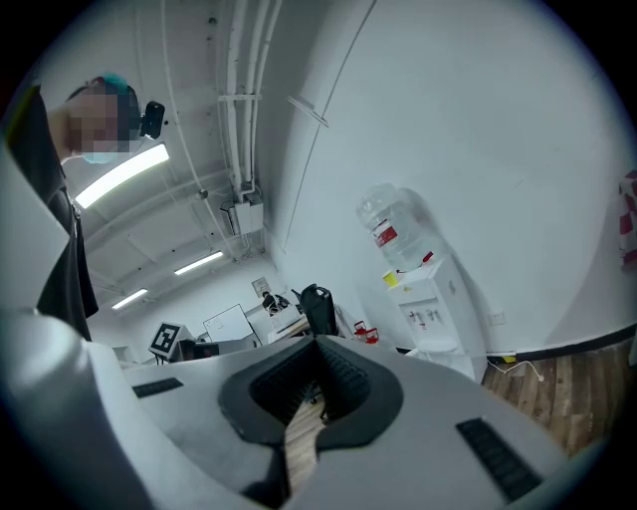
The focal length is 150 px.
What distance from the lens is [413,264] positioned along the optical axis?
2.297 feet

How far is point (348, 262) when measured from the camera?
1512 millimetres

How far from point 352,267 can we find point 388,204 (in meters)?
0.874

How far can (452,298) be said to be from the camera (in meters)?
0.558

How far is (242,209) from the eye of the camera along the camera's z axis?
2.428 metres

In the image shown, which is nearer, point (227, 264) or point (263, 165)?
point (263, 165)

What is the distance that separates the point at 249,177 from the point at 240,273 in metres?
3.268

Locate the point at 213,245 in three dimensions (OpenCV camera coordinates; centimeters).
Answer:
(-272.1, -38.4, 340.2)

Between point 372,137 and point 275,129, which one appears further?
point 275,129

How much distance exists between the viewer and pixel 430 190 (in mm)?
639

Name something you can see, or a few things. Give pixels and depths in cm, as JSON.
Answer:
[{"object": "dispenser", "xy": [431, 308], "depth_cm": 61.8}]

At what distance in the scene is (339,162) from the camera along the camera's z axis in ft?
3.457

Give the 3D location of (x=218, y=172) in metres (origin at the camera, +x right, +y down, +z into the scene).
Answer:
(-1.668, -1.448, 2.012)

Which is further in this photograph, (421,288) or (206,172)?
(206,172)

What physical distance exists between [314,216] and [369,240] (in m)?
0.798

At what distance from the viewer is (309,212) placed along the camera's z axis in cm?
176.1

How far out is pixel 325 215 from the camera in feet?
4.947

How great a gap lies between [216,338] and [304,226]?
3.875 metres
